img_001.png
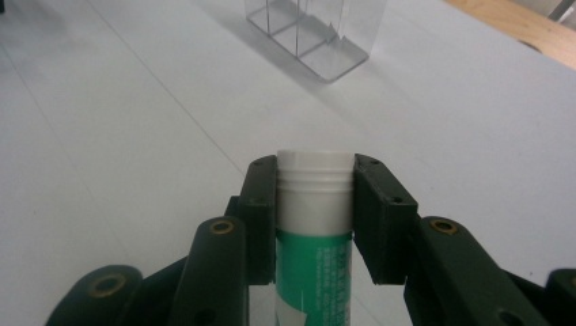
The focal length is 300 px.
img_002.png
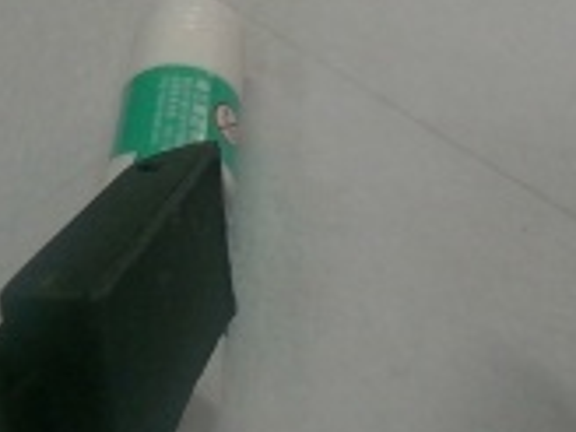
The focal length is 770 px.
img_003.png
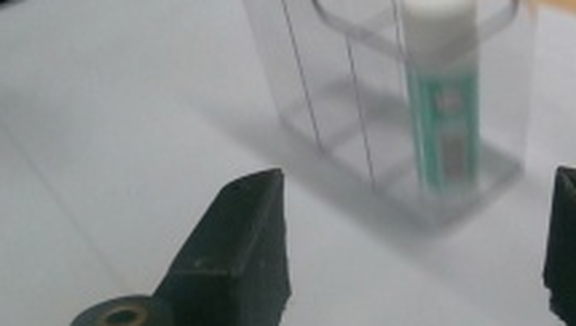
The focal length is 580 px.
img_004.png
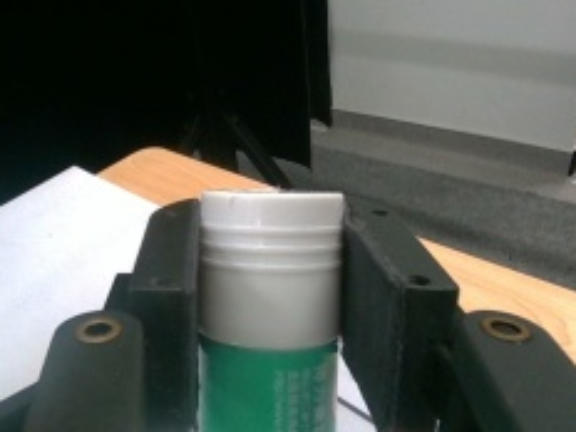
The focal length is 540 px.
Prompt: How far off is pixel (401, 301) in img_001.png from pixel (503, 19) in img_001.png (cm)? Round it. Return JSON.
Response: {"estimate_cm": 36}

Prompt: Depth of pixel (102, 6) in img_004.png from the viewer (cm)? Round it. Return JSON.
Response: {"estimate_cm": 108}

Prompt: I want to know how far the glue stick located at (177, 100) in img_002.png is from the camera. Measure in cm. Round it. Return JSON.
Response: {"estimate_cm": 16}

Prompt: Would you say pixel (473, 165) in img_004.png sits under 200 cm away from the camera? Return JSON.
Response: {"estimate": true}

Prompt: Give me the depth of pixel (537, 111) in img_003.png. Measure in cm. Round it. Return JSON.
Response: {"estimate_cm": 29}

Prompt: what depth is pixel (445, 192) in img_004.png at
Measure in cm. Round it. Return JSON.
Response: {"estimate_cm": 160}

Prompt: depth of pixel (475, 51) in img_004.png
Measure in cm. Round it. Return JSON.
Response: {"estimate_cm": 156}

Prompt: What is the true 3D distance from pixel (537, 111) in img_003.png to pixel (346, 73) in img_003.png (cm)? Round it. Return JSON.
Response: {"estimate_cm": 12}

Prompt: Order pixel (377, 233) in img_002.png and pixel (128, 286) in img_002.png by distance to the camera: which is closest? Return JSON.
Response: {"estimate": "pixel (128, 286) in img_002.png"}

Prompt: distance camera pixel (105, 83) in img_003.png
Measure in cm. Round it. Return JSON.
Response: {"estimate_cm": 40}

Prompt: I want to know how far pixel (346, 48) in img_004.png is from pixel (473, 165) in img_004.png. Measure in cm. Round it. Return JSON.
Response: {"estimate_cm": 55}

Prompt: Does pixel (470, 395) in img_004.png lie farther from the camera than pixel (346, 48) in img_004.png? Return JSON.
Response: {"estimate": false}

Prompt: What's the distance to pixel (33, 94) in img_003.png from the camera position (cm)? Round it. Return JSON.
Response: {"estimate_cm": 41}

